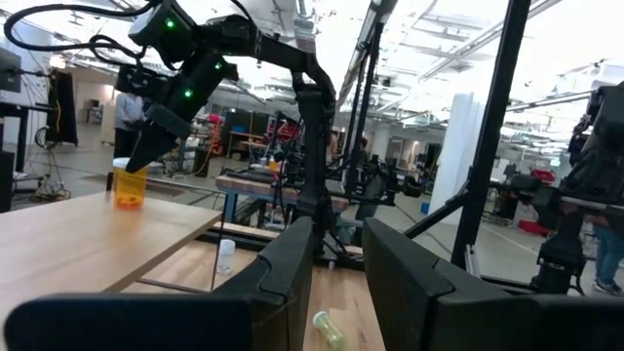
I'd like the distance from the camera to pixel (86,106). 4.80 m
I want the one farther from the camera, pixel (429,309) or pixel (464,89). Pixel (464,89)
In this picture, how far from the camera is pixel (478,168)? 0.73 m
Where along the depth axis is pixel (469,56), counting from the camera? 4.21 m
Judge whether pixel (93,159) lies more than 2 m away from the camera. Yes
In three-dimensional space, how far apart are pixel (86,106) and pixel (478,168)? 5.72 m
Are the camera and pixel (507,207) separated by more than 3 m? Yes
